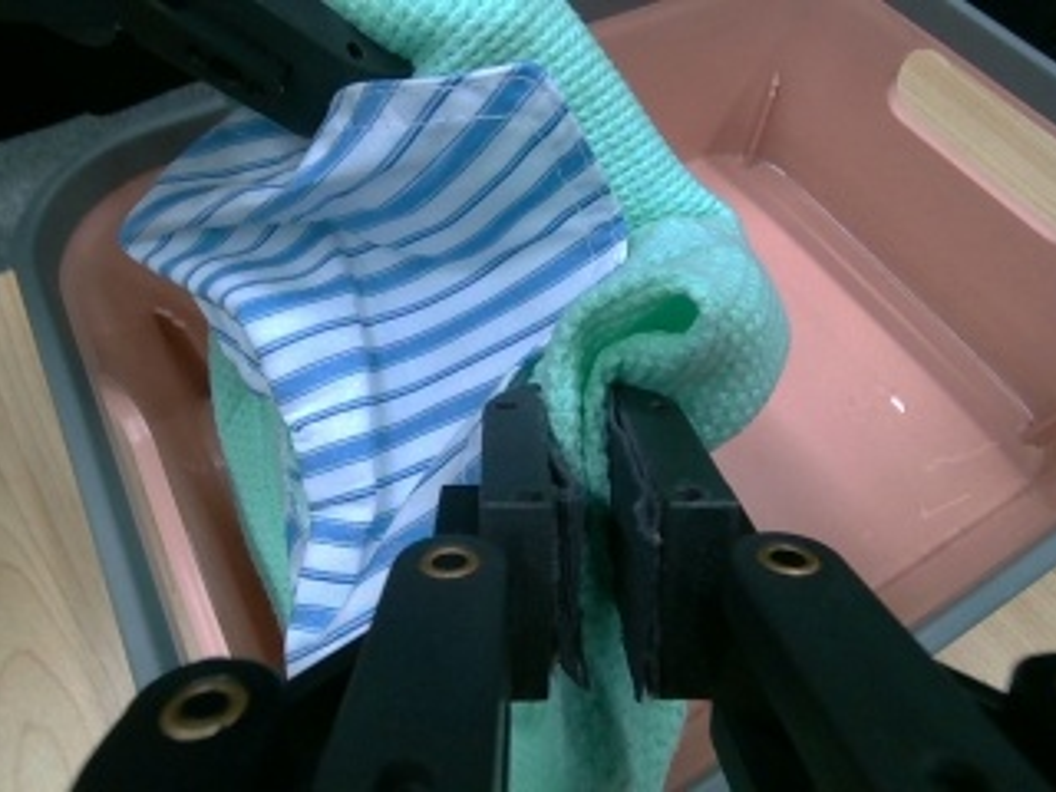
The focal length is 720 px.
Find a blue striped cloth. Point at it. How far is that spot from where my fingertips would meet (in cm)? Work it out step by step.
Where the fingertips would meet: pixel (573, 437), depth ≈ 11.2 cm
Blue striped cloth: pixel (384, 249), depth ≈ 12.0 cm
Ahead = object depth - fingertip depth = 12.0 - 11.2 = 0.8 cm
Right of the fingertips ≈ -3.1 cm
Down from the fingertips ≈ -3.1 cm
Straight-line distance = sqrt(ahead^2 + right^2 + down^2) = sqrt(0.8^2 + (-3.1)^2 + (-3.1)^2) = 4.5 cm
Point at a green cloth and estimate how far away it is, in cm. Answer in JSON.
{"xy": [674, 331], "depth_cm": 9.5}
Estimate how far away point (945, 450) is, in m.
0.238
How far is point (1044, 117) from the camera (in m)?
0.208
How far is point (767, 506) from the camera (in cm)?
22.8
